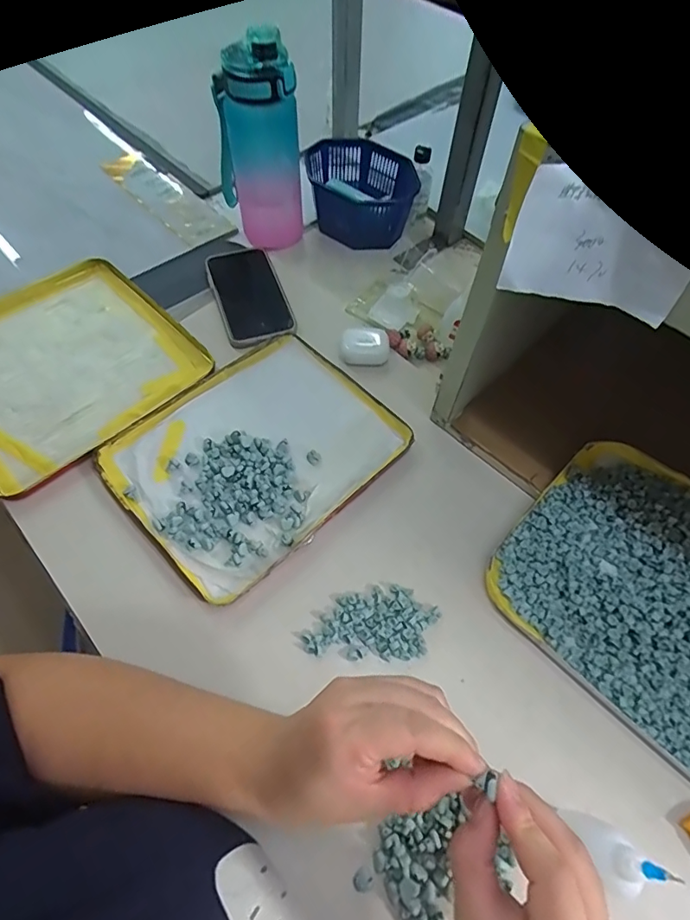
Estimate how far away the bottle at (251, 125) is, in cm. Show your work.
Opposite edges: (255, 25), (266, 251)
Real size ≈ 26.7 cm
Size in the image = √((266 - 255)² + (251 - 25)²) = 226 px
Focal length ≈ 500 px
Depth = focal length × real size / size in the image = 500 × 26.7 / 226 = 59.1 cm
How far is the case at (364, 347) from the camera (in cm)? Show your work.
Opposite edges: (339, 346), (390, 347)
Real size ≈ 5.6 cm
Size in the image = √((390 - 339)² + (347 - 346)²) = 51 px
Depth = focal length × real size / size in the image = 500 × 5.6 / 51 = 54.9 cm
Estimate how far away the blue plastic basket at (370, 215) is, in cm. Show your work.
Opposite edges: (309, 183), (420, 183)
Real size ≈ 14.9 cm
Size in the image = 420 - 309 = 111 px
Depth = focal length × real size / size in the image = 500 × 14.9 / 111 = 67.1 cm
